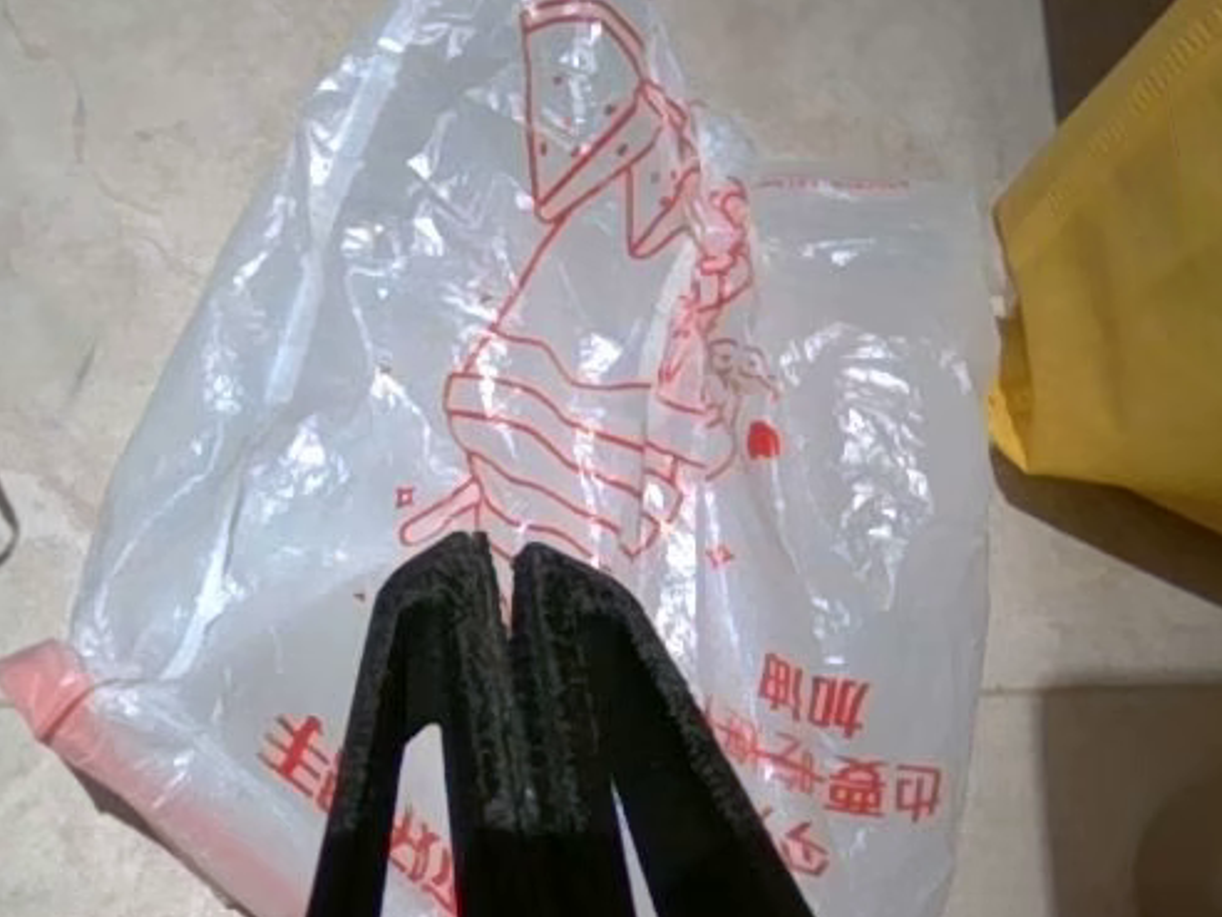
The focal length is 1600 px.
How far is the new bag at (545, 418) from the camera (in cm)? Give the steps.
Actual size ≈ 32.9 cm
Endpoints: (226, 243), (982, 657)
Size in pixels = sqrt((982 - 226)^2 + (657 - 243)^2) = 862 px
Distance from the camera = focal length * actual size / size in pixels = 1600 * 32.9 / 862 = 61.1 cm
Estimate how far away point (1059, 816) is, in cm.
66.4
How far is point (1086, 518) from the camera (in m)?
0.686
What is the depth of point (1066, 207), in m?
0.607
